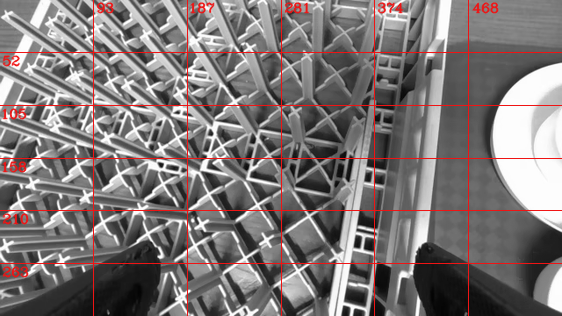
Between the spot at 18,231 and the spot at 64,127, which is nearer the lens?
The spot at 64,127.
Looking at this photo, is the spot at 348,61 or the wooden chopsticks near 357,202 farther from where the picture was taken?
The spot at 348,61.
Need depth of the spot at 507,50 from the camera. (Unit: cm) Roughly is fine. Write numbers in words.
Thirty-three centimetres.
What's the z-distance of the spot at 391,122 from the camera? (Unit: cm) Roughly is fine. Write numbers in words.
Thirty-one centimetres.
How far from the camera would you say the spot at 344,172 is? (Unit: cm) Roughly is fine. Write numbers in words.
Thirty centimetres.
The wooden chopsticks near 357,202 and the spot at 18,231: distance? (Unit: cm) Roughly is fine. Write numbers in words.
Thirty-seven centimetres.
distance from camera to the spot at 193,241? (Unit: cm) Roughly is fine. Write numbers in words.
Twenty-nine centimetres.
